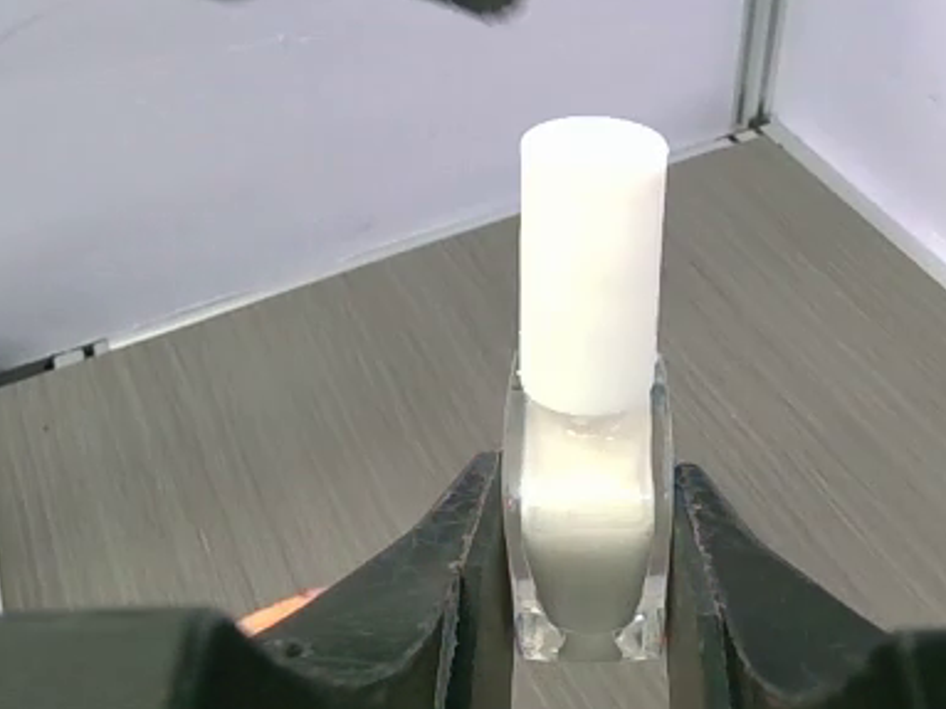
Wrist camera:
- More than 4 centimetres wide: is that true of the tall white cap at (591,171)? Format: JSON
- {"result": false}
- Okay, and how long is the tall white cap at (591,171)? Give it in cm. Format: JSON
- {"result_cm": 3.4}
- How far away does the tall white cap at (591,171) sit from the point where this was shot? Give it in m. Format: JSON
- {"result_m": 0.099}
